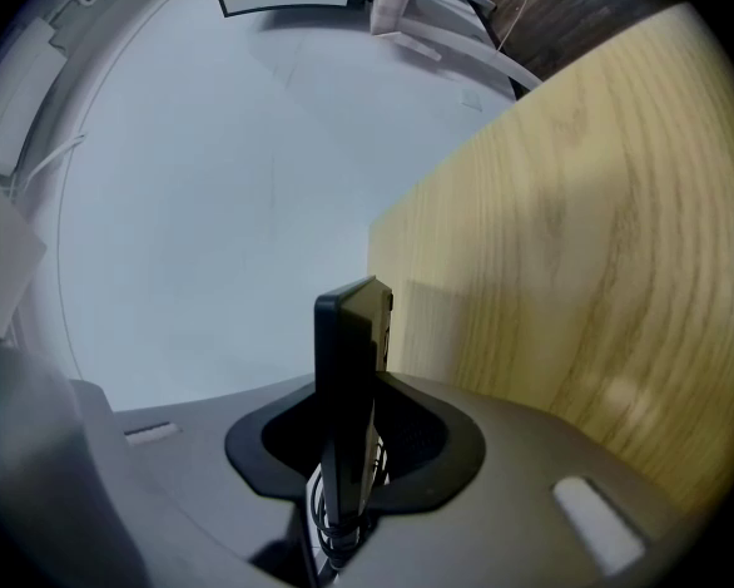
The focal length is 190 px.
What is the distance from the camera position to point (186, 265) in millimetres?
370

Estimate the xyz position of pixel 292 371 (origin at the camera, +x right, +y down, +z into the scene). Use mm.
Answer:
(-202, 216, 481)

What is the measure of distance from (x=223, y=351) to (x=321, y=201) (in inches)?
18.93

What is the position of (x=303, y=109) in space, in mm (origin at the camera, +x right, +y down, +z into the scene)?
(-172, -515, 377)

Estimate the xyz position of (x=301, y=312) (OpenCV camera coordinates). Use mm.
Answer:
(-168, 49, 468)

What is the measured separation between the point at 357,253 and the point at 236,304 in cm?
34.2

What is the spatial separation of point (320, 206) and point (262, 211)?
0.147 m

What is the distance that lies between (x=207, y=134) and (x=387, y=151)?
1.715 ft

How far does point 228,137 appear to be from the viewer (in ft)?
1.123

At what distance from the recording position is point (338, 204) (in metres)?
0.449

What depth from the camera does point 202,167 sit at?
337 millimetres

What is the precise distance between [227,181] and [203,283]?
275 mm

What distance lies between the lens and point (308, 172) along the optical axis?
417mm

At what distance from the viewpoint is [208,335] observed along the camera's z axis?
412 mm

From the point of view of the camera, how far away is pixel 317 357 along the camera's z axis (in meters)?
0.075

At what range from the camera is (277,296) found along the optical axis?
44.8 centimetres

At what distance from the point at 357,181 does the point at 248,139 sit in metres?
0.326

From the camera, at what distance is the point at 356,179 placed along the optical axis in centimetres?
44.8
